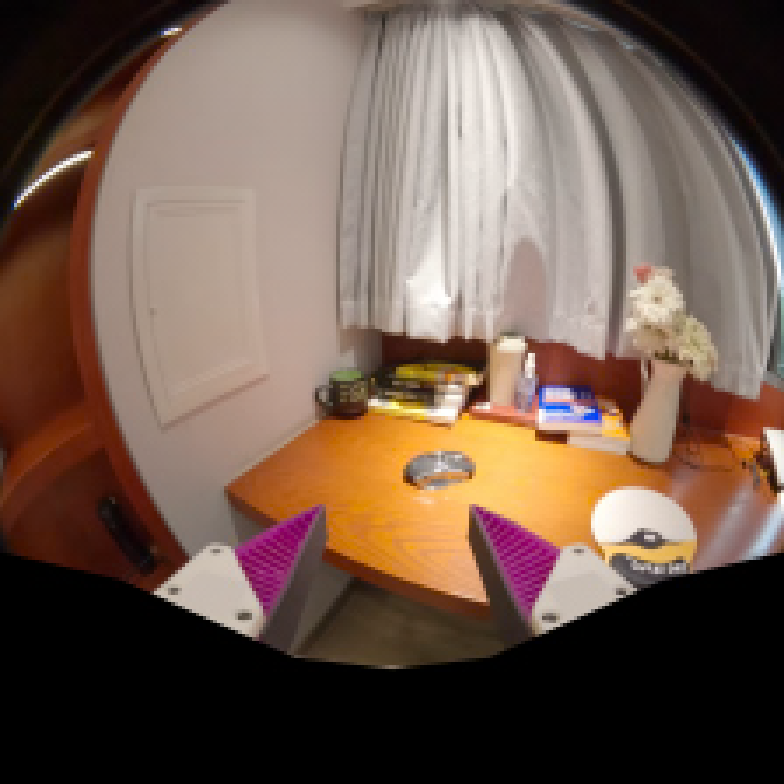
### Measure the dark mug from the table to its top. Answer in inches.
4 inches

